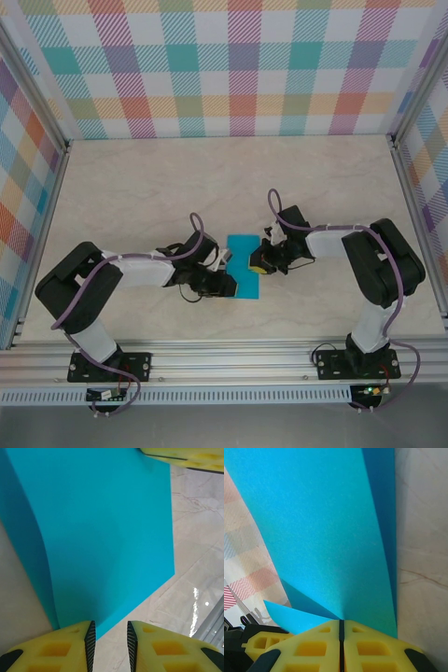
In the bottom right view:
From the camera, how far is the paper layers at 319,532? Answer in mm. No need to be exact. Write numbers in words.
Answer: Seventy-three millimetres.
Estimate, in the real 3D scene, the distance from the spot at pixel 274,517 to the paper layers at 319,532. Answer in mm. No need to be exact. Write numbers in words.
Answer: Thirty-five millimetres.
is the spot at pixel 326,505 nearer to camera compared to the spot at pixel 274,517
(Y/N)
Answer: Y.
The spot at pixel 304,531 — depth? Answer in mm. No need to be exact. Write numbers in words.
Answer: Eighty millimetres.
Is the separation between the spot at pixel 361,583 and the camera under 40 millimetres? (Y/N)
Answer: N.
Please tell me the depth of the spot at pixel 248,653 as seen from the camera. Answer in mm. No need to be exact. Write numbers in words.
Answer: One hundred fifty millimetres.
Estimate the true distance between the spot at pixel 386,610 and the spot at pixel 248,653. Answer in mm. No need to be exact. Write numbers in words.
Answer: One hundred thirty-seven millimetres.
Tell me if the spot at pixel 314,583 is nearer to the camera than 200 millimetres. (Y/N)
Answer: Y.
